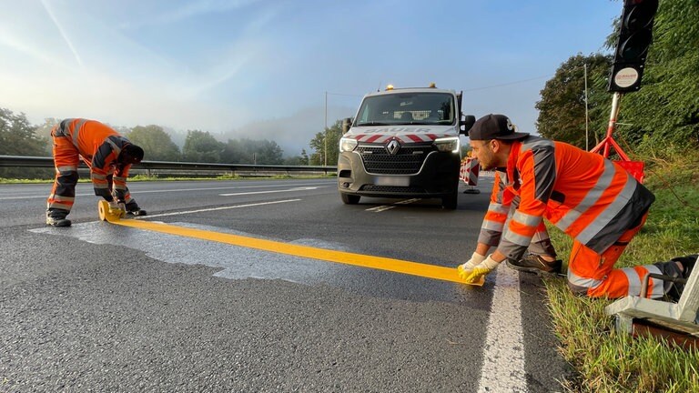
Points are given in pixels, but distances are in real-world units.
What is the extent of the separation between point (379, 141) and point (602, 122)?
9.96m

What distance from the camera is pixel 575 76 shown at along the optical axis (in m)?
31.8

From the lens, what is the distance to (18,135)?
39.2 metres

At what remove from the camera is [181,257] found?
2584 mm

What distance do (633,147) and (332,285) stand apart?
12.2 metres

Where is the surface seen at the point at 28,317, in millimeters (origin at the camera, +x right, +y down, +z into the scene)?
(-1574, 596, 1597)

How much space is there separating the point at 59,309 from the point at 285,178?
719 inches

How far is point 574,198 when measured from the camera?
6.57 ft

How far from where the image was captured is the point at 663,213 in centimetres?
420

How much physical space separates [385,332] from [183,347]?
2.91 ft

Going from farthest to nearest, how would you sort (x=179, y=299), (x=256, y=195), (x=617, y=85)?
1. (x=256, y=195)
2. (x=617, y=85)
3. (x=179, y=299)

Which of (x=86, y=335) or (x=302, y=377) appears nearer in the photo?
(x=302, y=377)

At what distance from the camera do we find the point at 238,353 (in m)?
1.34

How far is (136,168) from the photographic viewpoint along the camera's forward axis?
14.2 m

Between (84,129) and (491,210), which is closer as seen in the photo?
(491,210)

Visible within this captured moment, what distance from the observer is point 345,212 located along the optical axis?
5.28m

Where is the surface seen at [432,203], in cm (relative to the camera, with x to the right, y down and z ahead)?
(176, 14, 687)

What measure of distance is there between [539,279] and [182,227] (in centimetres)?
354

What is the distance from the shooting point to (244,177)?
18562 millimetres

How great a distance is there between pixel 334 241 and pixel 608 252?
2203 mm

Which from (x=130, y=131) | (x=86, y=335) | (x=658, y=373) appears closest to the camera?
(x=658, y=373)

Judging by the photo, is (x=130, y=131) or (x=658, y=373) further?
(x=130, y=131)

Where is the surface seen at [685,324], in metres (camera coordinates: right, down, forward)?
(1.31, 0.50, 1.26)
